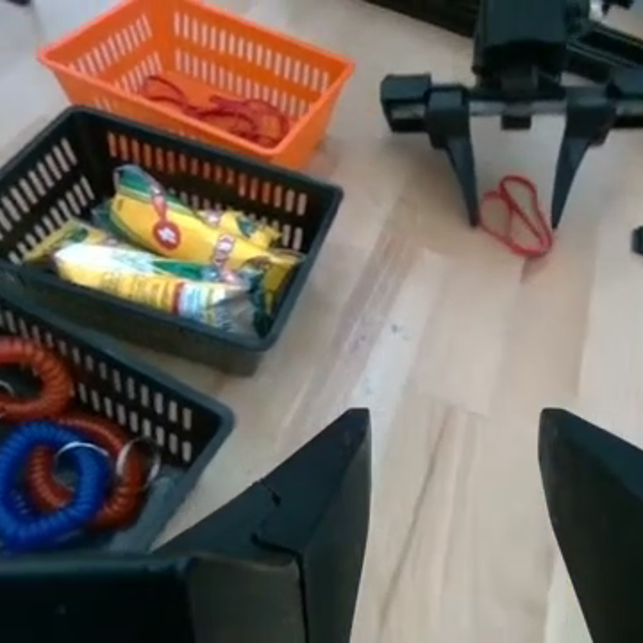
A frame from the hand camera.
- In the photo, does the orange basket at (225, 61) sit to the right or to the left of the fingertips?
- Left.
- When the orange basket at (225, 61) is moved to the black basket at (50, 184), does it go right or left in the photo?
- Left.
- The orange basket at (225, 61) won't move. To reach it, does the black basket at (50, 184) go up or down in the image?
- Up.
